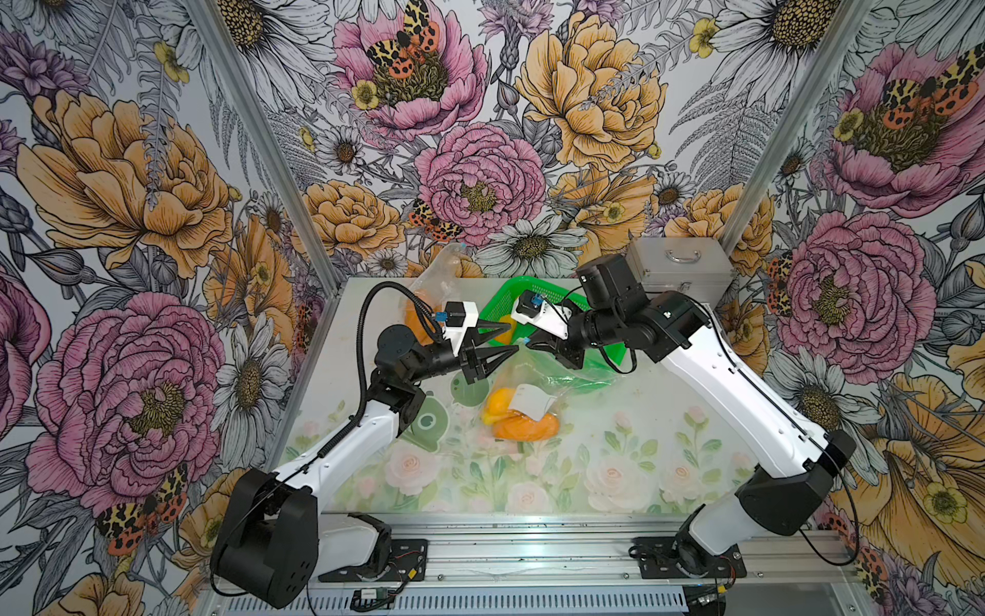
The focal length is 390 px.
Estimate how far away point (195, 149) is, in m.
0.716
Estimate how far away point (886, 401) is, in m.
0.686
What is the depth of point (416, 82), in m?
0.837
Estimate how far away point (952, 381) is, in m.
0.587
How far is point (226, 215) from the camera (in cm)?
79.4
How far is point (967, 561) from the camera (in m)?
0.569
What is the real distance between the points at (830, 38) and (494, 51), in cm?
65.6
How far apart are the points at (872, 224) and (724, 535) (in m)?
0.616
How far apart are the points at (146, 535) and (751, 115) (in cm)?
141.7
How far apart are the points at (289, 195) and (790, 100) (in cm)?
120.2
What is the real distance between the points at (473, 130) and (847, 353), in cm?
91.3
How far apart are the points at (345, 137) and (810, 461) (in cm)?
104.0
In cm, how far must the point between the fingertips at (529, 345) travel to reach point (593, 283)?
19.9
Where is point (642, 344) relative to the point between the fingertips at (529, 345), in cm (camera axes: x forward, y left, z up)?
-20.7, -12.7, 1.6
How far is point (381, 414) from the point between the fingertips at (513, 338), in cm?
25.0
